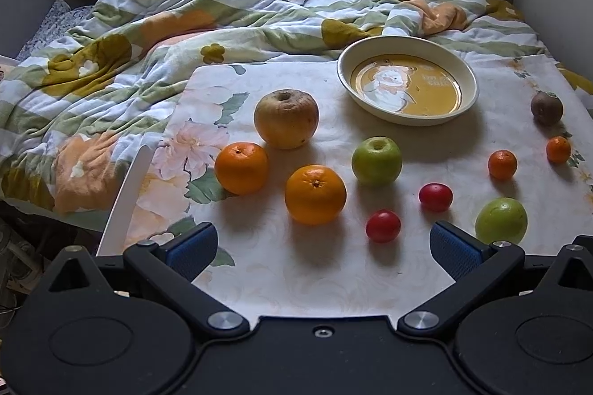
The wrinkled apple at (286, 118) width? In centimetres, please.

My estimate is 7.1 cm.

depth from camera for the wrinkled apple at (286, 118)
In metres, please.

It's 0.345 m away.

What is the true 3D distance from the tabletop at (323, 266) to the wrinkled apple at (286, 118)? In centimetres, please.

About 15.3 cm apart.

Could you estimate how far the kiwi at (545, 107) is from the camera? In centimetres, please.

Somewhere near 39.4 cm.

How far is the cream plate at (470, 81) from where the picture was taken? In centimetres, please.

Looks like 43.6 cm.

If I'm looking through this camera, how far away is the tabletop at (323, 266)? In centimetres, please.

Its depth is about 29.1 cm.

